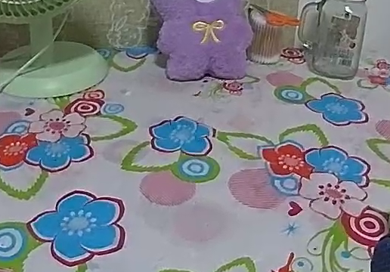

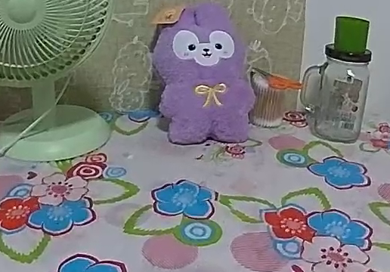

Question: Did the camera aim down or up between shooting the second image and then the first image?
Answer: Down

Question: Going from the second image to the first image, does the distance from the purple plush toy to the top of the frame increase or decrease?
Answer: Decrease

